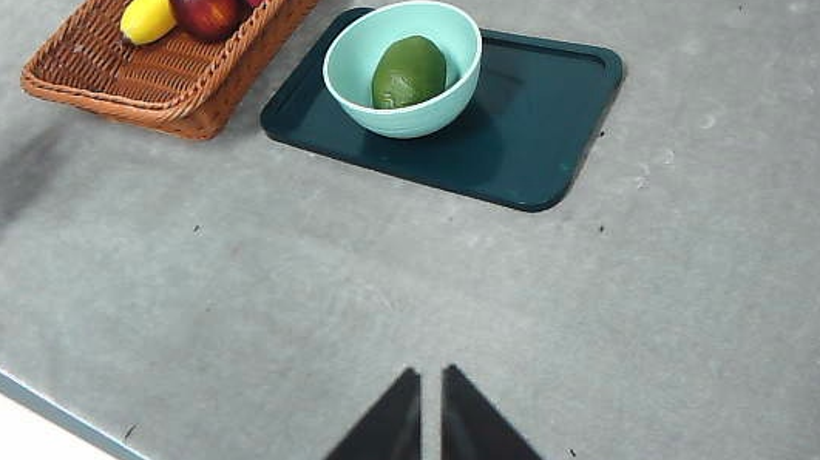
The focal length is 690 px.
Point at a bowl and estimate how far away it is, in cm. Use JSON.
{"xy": [351, 59], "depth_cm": 53.4}
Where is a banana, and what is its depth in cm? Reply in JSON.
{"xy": [145, 20], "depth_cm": 62.9}
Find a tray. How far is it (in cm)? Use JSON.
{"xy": [513, 152], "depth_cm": 51.0}
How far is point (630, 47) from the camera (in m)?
0.555
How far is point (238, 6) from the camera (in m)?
0.627
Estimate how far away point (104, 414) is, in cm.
45.0
